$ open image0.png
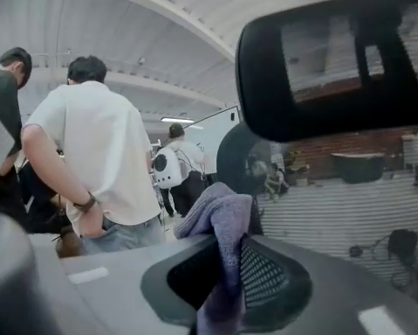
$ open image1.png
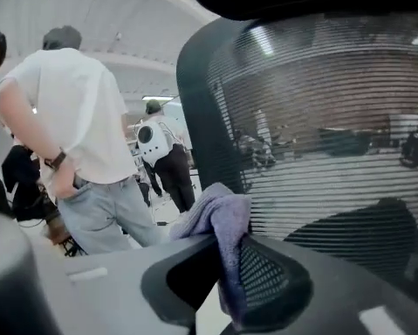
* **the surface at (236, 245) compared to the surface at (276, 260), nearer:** surface at (276, 260)
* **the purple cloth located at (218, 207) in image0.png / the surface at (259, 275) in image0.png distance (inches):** 2
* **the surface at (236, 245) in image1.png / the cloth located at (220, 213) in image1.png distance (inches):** 1
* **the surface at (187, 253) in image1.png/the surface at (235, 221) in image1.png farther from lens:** surface at (235, 221) in image1.png
